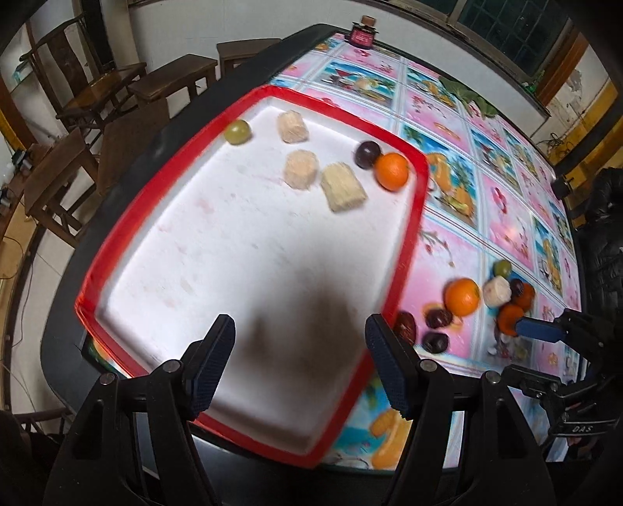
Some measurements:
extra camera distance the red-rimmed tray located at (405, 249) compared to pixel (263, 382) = 3.5 centimetres
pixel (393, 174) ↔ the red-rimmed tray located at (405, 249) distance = 7.1 centimetres
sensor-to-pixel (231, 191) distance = 19.8 centimetres
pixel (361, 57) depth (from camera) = 36.6 centimetres
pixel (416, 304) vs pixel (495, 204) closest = Pixel (416, 304)
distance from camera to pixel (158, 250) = 17.0 centimetres
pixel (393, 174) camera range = 19.8 centimetres
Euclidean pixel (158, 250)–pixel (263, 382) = 12.9 centimetres
